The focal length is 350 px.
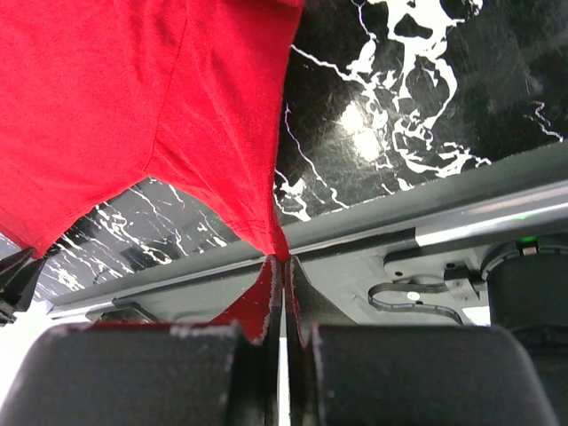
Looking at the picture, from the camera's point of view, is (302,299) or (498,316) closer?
(302,299)

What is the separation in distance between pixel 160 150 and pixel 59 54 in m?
0.09

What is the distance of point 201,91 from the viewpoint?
0.23 metres

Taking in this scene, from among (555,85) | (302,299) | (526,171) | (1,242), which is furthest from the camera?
(1,242)

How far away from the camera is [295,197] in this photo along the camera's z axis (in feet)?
0.88

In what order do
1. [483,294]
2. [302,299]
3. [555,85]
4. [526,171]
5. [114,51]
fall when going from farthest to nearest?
[483,294] → [114,51] → [526,171] → [555,85] → [302,299]

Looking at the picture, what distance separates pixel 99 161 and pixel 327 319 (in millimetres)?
299

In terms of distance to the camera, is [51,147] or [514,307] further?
[51,147]

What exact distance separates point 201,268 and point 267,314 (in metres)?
0.33

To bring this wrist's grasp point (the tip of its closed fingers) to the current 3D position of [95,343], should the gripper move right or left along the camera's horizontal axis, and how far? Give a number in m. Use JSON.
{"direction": "left", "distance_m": 0.017}

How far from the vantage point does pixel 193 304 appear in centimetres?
46.8

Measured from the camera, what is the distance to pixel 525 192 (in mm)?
205

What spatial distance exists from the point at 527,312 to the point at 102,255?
0.46m

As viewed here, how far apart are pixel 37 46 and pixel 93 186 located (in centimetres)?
13.1

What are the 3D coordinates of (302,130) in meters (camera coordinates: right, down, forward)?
(0.009, -0.056, 0.225)

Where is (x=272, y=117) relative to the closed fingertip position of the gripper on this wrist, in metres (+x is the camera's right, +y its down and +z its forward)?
(-0.007, -0.074, 0.043)

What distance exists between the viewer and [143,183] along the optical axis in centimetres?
31.8

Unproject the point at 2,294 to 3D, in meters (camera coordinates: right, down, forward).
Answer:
(-0.399, 0.108, 0.480)

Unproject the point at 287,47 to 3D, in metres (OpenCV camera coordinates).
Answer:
(0.000, -0.087, 0.178)

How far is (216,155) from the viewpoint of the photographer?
259mm

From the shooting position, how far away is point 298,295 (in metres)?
0.10

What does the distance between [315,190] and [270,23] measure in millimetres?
117

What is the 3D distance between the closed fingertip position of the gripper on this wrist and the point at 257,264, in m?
0.21

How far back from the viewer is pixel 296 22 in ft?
0.57

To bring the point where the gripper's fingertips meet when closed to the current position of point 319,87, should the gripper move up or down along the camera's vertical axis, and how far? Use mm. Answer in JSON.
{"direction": "up", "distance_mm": 94}

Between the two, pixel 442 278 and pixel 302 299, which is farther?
pixel 442 278

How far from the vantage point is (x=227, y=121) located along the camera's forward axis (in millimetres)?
209
